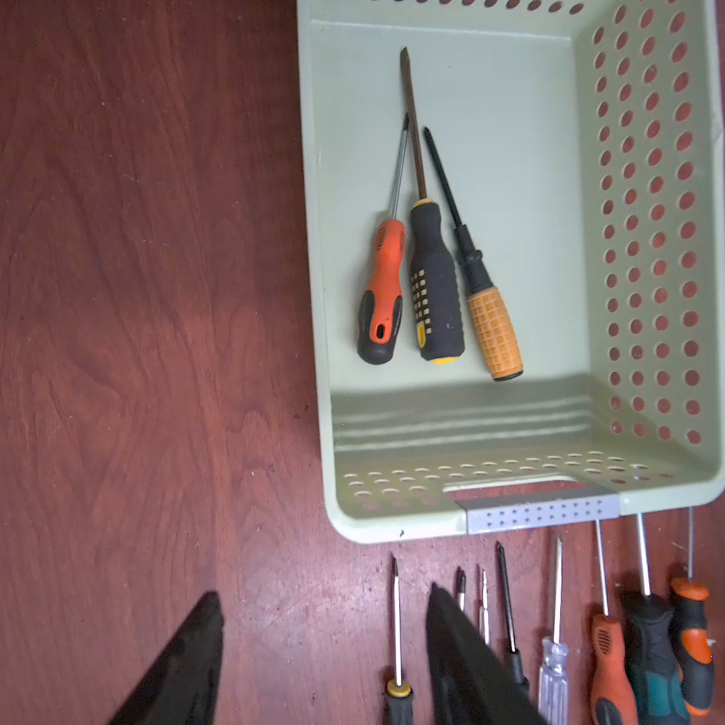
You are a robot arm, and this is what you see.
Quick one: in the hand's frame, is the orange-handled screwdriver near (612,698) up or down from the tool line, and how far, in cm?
down by 21.7 centimeters

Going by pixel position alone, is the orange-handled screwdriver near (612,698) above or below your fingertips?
below

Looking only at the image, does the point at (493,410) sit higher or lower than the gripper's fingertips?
higher

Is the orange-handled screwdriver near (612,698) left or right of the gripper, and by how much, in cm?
right by 18.8 centimeters

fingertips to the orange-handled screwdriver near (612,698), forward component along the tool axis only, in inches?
3.3 inches

